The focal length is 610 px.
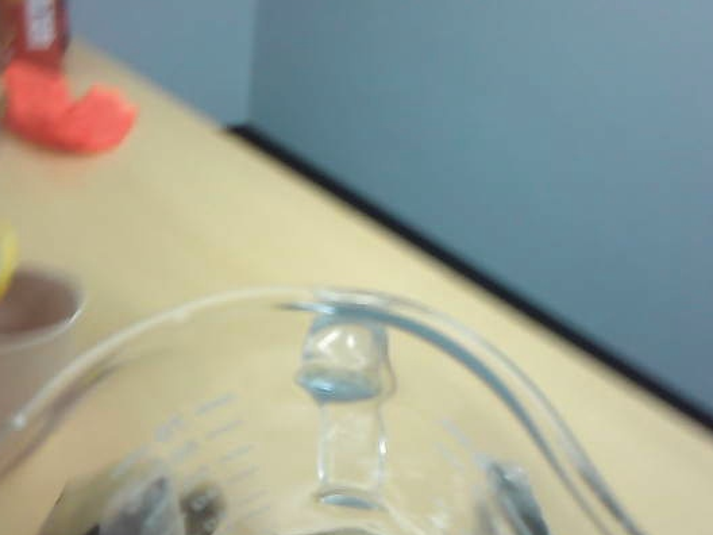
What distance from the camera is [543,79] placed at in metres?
1.612

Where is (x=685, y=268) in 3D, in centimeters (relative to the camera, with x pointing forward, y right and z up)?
(150.4, 82.1, -0.2)

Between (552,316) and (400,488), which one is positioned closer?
(400,488)

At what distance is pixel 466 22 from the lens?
1.732 metres

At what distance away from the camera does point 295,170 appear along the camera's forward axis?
8.275 ft

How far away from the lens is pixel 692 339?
1559 millimetres

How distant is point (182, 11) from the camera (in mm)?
2187

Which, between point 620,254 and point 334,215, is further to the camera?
point 620,254

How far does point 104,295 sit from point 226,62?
2131 mm

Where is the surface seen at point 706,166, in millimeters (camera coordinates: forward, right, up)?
(1392, 815, 234)

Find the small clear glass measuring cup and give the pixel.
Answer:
(339, 465)

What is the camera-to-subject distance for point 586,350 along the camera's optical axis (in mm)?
1775

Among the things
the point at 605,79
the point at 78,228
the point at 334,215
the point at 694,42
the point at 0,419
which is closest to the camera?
the point at 0,419

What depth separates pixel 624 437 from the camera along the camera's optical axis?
19.36 inches

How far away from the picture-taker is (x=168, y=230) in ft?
2.037

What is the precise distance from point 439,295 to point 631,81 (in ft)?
3.694

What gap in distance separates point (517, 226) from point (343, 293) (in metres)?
1.333

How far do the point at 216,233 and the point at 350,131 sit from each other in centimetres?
166.1
